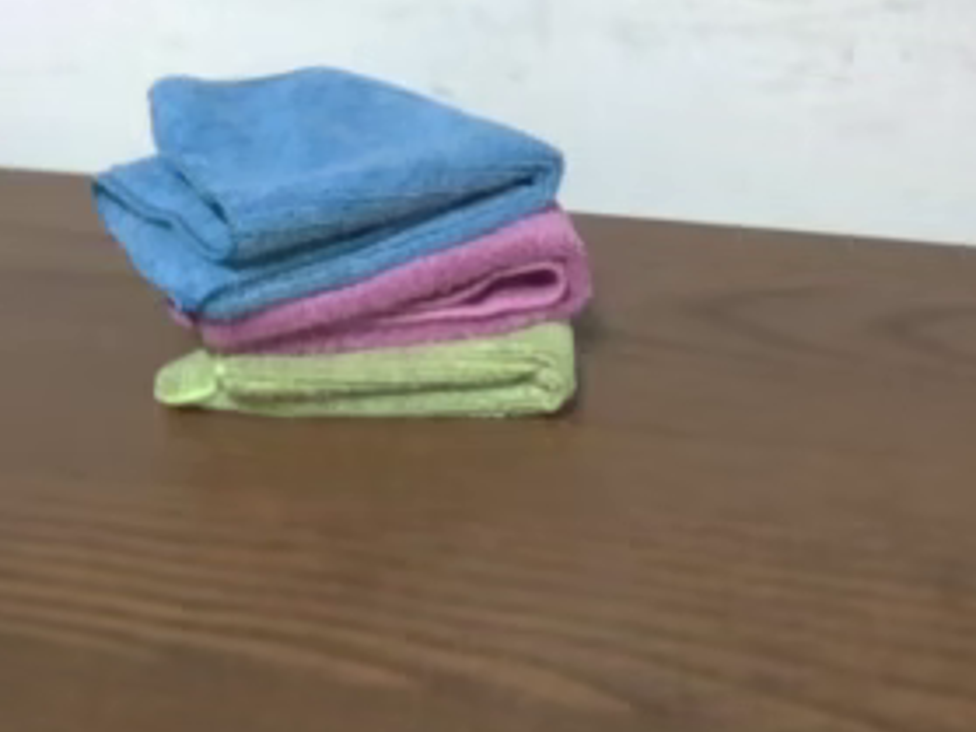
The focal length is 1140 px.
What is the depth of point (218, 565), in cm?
36.3
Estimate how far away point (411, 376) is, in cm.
42.7
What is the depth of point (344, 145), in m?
0.437
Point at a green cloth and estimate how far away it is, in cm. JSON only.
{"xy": [494, 376], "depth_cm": 43.2}
